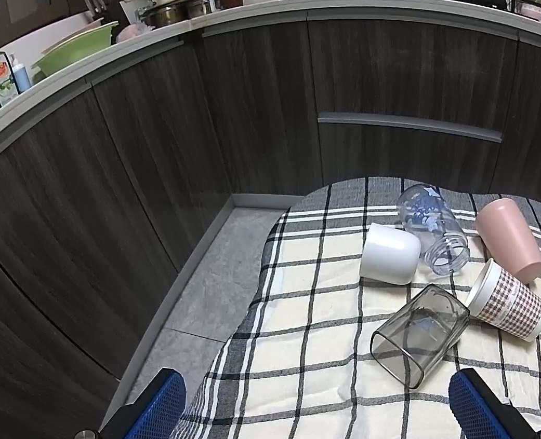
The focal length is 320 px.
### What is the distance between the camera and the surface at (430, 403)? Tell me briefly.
Somewhere near 9.7 in.

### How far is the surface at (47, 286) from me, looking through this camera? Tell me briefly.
The surface at (47, 286) sits about 21.9 in away.

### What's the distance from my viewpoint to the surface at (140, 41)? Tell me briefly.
I'd say 28.3 in.

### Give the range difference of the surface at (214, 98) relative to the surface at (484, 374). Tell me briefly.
By about 32.6 in.

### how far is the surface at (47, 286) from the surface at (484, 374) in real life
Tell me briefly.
It's about 30.5 in.

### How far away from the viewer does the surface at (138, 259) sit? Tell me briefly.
Roughly 33.4 in.

